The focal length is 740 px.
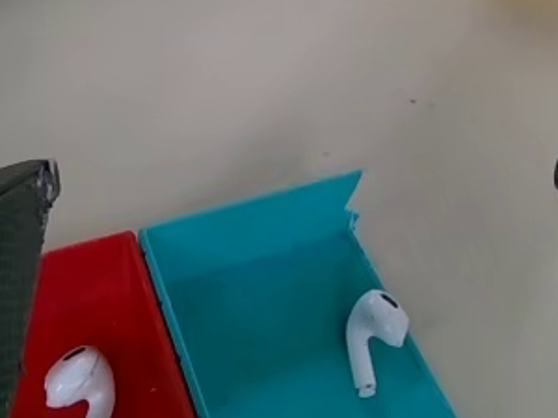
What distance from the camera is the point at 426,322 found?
0.241 meters

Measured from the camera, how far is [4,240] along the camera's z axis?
0.277ft

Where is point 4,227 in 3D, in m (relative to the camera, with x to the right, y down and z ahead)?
(-0.031, 0.002, 0.084)

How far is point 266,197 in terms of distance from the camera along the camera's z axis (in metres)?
0.226

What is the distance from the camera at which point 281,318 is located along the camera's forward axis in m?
0.234

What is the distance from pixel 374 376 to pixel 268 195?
0.062 m

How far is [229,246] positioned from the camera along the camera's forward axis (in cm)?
23.5

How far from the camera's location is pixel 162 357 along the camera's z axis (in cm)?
20.2

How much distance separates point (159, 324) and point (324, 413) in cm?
5.6

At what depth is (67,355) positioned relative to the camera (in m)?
0.207

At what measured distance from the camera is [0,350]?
8.4cm

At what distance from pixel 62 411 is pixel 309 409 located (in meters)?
0.069

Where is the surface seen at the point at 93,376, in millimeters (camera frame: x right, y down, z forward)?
(-50, 45, 205)

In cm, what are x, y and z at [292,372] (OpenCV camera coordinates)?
(0.4, 4.8, 22.5)

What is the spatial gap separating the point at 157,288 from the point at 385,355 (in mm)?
74

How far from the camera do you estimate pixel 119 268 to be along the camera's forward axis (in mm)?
218
